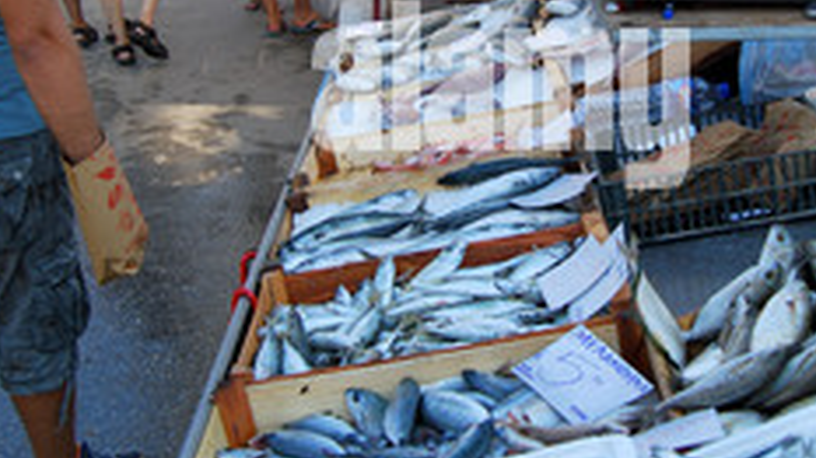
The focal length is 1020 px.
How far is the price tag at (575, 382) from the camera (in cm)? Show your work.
Endpoints: (547, 346), (619, 416)
Physical size ≈ 24.1 cm
Size in the image = sqrt((619 - 547)^2 + (416 - 346)^2) = 100 px
Distance = focal length * physical size / size in the image = 1020 * 24.1 / 100 = 245.8 cm
